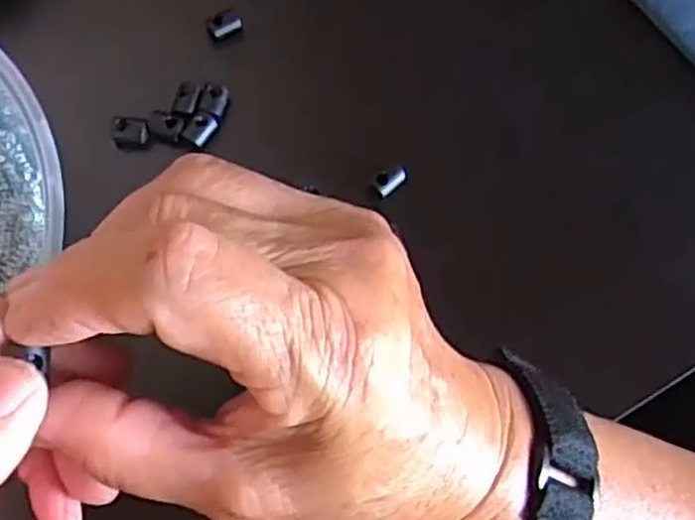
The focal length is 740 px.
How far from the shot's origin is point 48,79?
0.32 meters

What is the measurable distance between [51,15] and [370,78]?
174 mm

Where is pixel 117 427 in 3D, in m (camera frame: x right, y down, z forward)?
(-0.053, 0.038, 0.170)

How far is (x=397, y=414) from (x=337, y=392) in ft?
0.07

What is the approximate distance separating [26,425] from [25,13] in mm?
239

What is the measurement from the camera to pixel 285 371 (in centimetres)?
14.4

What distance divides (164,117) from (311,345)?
0.654 feet

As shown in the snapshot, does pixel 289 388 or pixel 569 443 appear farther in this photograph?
pixel 569 443

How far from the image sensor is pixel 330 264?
0.16 meters

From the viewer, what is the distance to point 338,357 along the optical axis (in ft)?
0.48

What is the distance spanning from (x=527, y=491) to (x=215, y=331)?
0.12m

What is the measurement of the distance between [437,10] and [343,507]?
332mm

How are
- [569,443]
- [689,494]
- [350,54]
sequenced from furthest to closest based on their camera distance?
[350,54], [689,494], [569,443]

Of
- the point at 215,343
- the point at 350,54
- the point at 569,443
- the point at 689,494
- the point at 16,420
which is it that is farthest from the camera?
the point at 350,54

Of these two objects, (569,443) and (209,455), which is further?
(569,443)

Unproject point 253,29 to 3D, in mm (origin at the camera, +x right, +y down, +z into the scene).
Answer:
(-45, -110, 352)

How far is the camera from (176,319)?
13.5 centimetres

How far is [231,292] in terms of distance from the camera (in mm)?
137

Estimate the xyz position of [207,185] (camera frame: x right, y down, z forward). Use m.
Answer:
(-0.032, -0.017, 0.170)

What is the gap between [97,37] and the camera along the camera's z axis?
33.5 centimetres

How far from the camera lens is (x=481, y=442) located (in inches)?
7.81

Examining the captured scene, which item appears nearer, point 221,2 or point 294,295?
point 294,295

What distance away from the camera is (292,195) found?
0.584 ft
